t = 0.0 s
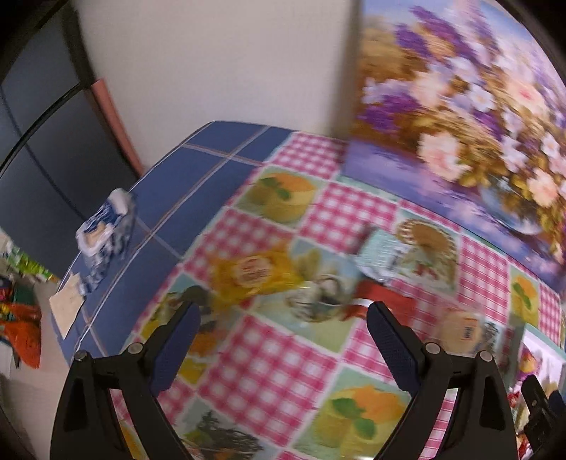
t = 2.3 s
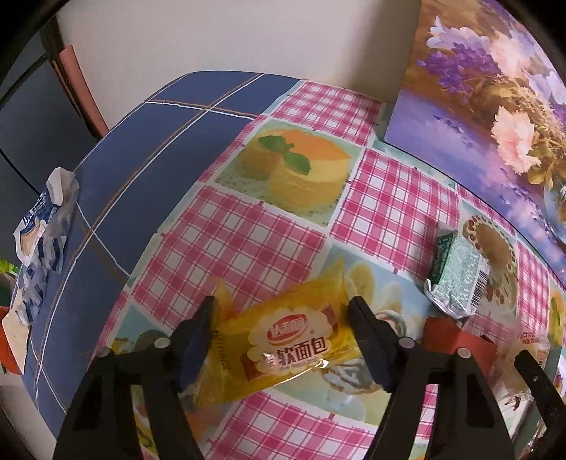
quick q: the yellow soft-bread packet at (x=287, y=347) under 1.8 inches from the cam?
No.

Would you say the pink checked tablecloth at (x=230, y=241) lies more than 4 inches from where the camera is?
Yes.

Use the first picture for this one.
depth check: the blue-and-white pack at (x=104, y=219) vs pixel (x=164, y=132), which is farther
pixel (x=164, y=132)

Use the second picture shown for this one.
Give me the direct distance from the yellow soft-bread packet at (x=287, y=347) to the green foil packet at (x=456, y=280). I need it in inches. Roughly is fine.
5

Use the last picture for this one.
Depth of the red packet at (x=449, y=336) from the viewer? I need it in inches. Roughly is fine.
4

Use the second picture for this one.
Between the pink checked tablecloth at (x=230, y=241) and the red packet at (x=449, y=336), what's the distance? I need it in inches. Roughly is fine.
7

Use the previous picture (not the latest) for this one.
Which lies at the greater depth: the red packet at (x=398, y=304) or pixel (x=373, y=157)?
pixel (x=373, y=157)

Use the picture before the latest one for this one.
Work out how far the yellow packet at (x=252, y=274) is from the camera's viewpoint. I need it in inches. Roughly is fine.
9

